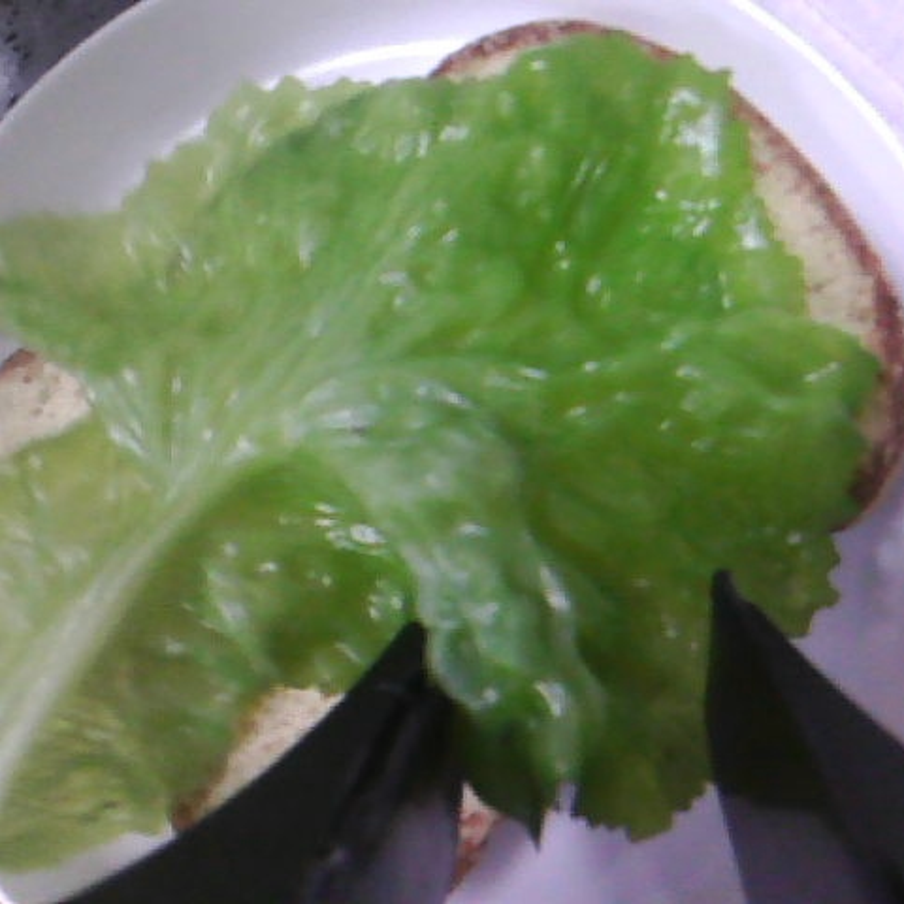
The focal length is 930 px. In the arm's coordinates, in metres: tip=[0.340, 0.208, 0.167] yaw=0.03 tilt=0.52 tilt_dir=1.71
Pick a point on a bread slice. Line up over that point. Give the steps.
Bread slice: pixel (32, 400)
Where the gripper would land: (588, 685)
Error right in the image ≈ -0.091 m
Error up in the image ≈ 0.044 m
Image right, in the arm's axes = (cos(yaw), sin(yaw)) = (cos(0.03), sin(0.03)) = (1.000, 0.030)
Image up, in the arm's axes = (-sin(yaw), cos(yaw)) = (-0.030, 1.000)
Move = error right × image right + error up × image up = -0.091 × (1.000, 0.030) + 0.044 × (-0.030, 1.000) = (-0.092, 0.041) m
New position = tip + move = (0.340, 0.208) + (-0.092, 0.041) = (0.248, 0.249) m
Length of the move = √((-0.092)² + 0.041²) = 0.101 m
Lined up already (within 0.02 m)? 0.101 ≥ 0.02, so no
